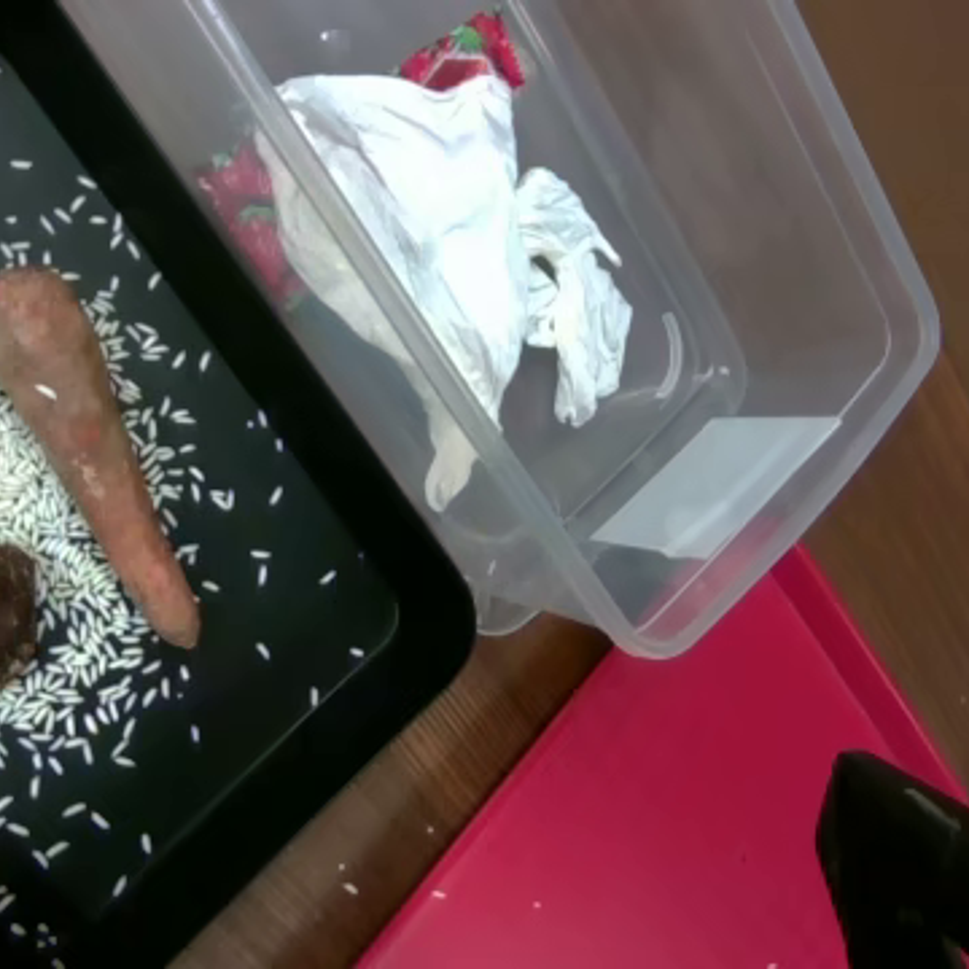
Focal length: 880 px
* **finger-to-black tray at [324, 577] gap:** 8.8 inches.
